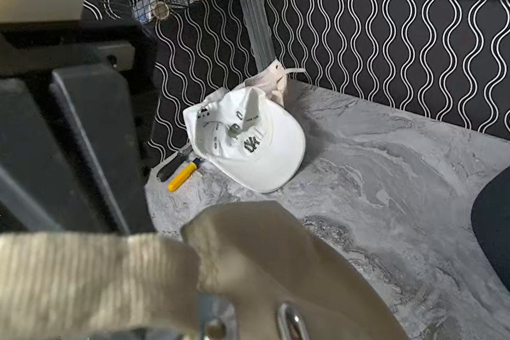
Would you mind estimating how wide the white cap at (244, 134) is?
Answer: 16.7 cm, roughly.
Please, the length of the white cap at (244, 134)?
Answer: close to 24.0 cm
